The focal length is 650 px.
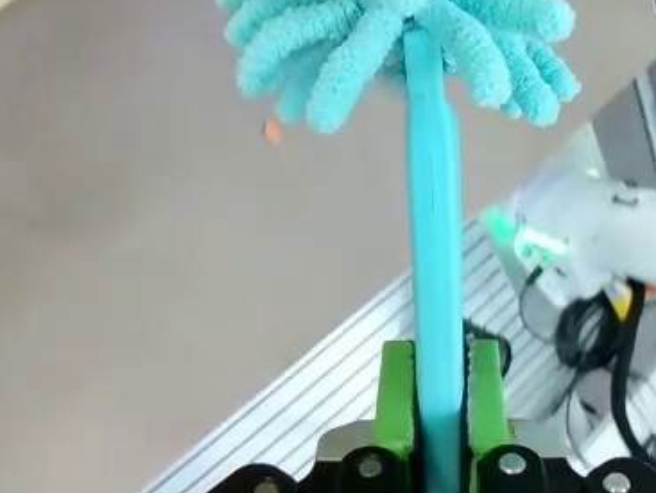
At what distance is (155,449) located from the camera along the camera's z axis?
562 millimetres

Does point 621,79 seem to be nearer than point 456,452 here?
No

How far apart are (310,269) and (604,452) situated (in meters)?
0.65

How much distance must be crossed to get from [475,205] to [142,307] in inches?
13.53

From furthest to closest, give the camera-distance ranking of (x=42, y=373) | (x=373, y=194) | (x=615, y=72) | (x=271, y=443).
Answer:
(x=271, y=443), (x=615, y=72), (x=373, y=194), (x=42, y=373)

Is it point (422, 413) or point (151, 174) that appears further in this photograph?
point (151, 174)

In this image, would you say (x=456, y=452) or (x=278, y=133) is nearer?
(x=456, y=452)

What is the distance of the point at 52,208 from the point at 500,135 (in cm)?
43.5

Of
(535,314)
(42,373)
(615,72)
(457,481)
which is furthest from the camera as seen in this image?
(535,314)

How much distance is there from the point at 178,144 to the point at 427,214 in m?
0.41

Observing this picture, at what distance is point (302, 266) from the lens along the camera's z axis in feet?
1.91

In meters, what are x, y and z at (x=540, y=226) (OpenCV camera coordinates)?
(0.282, -0.024, 0.832)

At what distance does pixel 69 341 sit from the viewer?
0.50m

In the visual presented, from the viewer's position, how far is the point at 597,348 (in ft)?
3.27

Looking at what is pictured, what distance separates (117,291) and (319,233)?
185mm

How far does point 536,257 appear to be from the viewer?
2.805 ft

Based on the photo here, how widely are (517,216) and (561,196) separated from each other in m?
0.07

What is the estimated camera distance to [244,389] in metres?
0.59

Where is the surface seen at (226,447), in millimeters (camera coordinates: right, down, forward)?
(-126, 244, 761)

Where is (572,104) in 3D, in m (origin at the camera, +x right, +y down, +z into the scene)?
(0.272, -0.157, 0.677)

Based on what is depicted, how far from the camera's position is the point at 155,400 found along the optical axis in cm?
55.1

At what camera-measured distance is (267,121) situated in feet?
1.75

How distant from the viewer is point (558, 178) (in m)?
0.84
